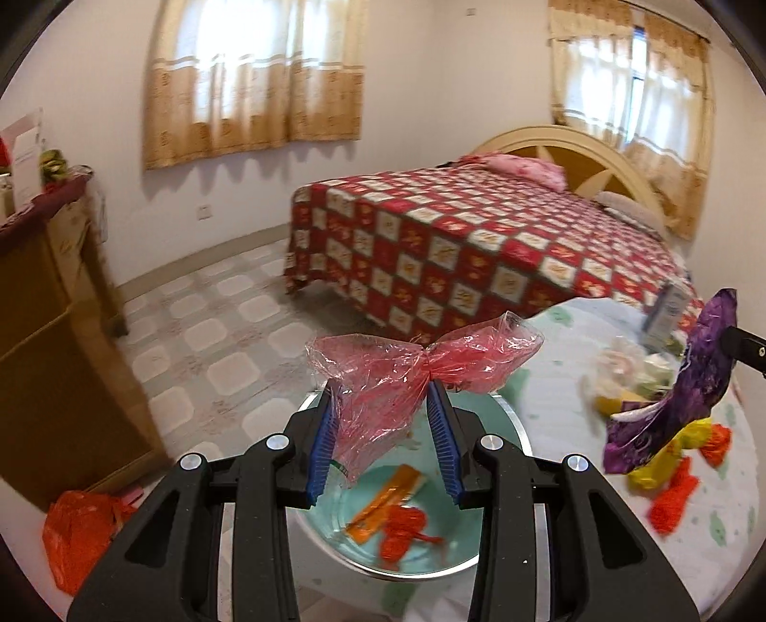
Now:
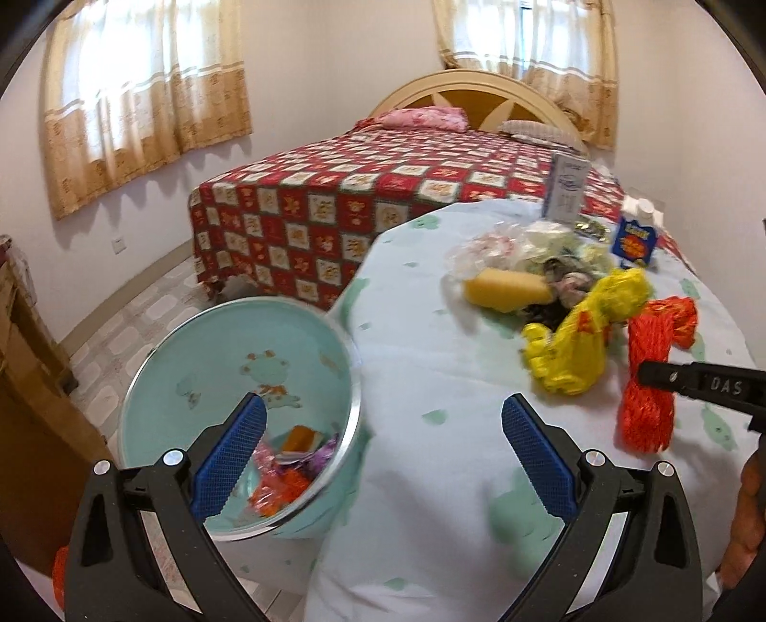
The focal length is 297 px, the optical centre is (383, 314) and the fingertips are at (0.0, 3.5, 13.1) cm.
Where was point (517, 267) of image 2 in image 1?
[632, 388]
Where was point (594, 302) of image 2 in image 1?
[681, 435]
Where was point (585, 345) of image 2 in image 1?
[666, 461]
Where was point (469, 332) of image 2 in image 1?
[595, 434]
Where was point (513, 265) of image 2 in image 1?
[629, 385]
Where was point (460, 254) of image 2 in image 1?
[600, 369]
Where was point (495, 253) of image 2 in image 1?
[619, 371]
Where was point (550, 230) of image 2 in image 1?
[661, 365]
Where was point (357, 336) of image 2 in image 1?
[526, 423]
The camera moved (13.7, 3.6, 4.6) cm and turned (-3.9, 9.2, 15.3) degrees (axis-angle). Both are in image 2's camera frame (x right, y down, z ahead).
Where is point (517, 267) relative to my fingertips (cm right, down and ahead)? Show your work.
Same point in image 1: (632, 388)
Lens distortion: too large to triangulate
Estimated depth ≈ 24.7 cm
Right of the camera ≈ 12.2 cm
Down from the camera ≈ -4.3 cm
Offset = (right, down, depth) - fingertips = (12.2, -4.3, 24.7) - (0.0, 3.5, 13.1) = (12.2, -7.8, 11.6) cm
Between the fingers? no
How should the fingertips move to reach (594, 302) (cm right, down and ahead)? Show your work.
Same point in image 1: (681, 435)
Lens distortion: too large to triangulate
Estimated depth ≈ 15.1 cm
Right of the camera ≈ 13.3 cm
Down from the camera ≈ -0.8 cm
Offset = (right, down, depth) - fingertips = (13.3, -0.8, 15.1) - (0.0, 3.5, 13.1) = (13.3, -4.3, 2.0) cm
Between the fingers? no
